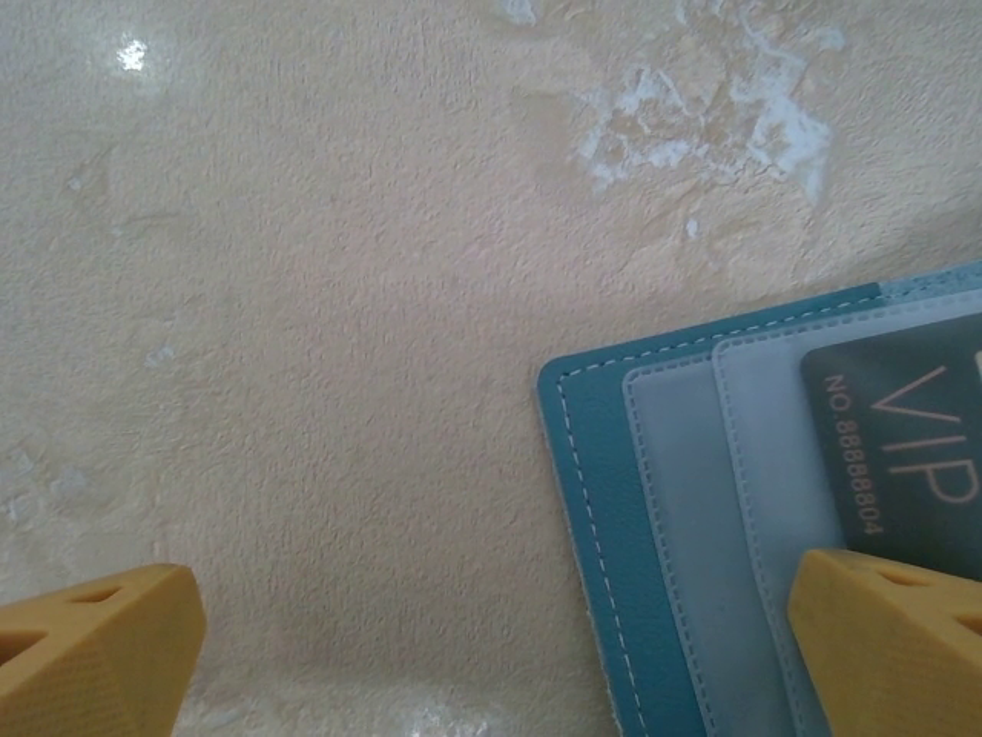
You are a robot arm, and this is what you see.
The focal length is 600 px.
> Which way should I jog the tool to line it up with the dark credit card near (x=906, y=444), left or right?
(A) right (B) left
(A) right
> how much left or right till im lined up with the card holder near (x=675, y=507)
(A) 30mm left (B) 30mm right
(B) 30mm right
